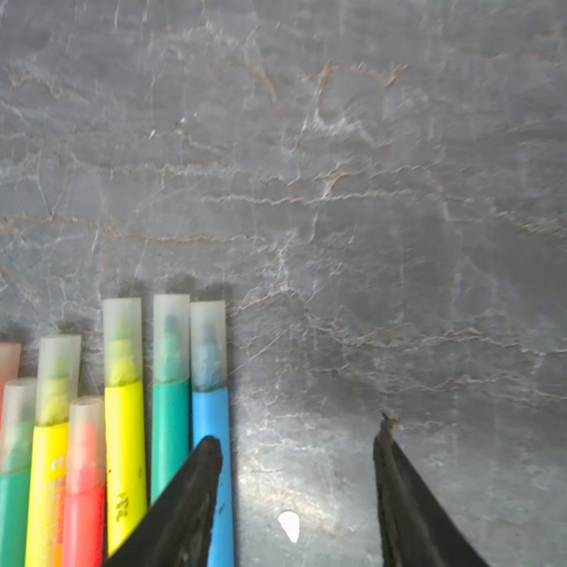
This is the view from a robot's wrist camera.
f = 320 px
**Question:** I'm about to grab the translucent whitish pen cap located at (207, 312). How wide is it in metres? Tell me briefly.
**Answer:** About 0.015m.

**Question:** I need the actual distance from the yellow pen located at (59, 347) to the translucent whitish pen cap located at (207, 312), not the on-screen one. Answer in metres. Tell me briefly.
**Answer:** They're about 0.069m apart.

